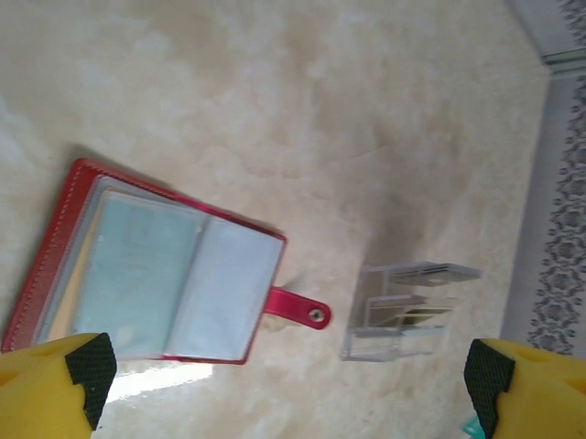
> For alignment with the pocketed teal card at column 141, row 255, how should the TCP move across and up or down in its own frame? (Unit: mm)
left: 85, down: 36
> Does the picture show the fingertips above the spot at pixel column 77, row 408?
yes
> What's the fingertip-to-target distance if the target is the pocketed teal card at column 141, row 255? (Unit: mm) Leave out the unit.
142
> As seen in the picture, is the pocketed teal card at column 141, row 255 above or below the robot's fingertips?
above
